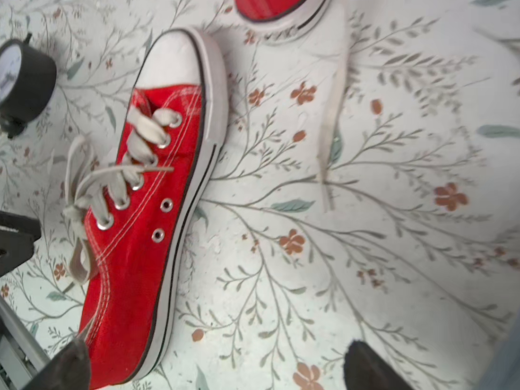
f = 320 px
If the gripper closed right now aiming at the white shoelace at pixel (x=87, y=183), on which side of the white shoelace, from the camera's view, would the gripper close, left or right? right
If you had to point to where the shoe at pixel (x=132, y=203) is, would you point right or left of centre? left
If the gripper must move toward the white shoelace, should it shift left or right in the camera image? left
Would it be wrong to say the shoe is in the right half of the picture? yes
